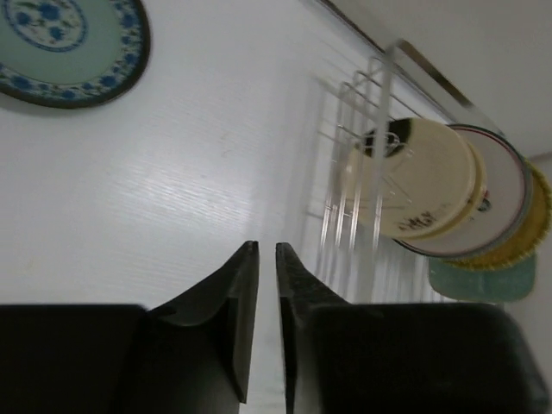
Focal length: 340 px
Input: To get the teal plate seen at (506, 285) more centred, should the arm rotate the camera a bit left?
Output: No
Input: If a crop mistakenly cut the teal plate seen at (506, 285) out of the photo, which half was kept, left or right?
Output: Left
